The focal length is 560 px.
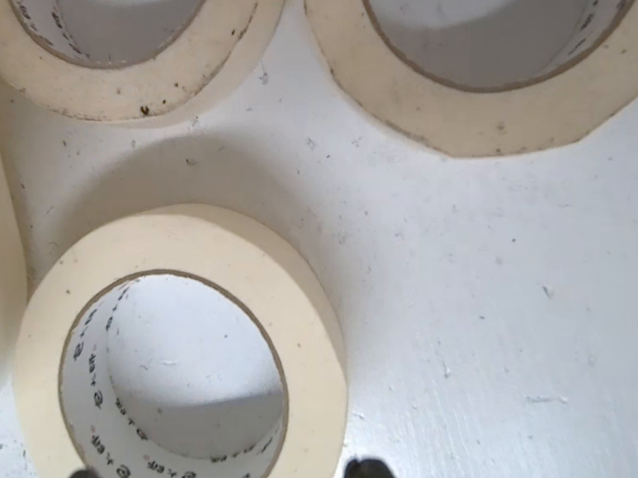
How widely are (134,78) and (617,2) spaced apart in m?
0.148

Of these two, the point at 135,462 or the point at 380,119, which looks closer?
the point at 380,119

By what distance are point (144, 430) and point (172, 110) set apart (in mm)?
127

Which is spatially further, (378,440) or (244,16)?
(378,440)

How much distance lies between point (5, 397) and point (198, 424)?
8.7 cm

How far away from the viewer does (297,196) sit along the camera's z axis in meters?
0.216

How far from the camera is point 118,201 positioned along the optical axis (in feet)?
0.711

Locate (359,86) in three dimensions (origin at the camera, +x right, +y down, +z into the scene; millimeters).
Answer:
(11, -45, 175)

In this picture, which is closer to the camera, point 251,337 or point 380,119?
point 380,119

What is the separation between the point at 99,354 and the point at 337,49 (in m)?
0.143

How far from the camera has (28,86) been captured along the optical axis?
6.93 inches

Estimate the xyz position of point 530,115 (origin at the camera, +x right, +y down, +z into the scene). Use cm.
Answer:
(5.9, -3.5, 17.6)

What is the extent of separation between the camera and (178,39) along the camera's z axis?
0.173 m

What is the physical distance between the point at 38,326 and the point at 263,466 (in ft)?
0.298

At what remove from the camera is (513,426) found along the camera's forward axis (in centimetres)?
22.4

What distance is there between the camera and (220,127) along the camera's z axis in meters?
0.213

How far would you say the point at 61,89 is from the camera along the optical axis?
0.577ft

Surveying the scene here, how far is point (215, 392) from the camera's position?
225mm

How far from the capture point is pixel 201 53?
0.174m

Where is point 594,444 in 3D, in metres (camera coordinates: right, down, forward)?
(0.093, 0.066, 0.225)

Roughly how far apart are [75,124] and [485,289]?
17.0 cm
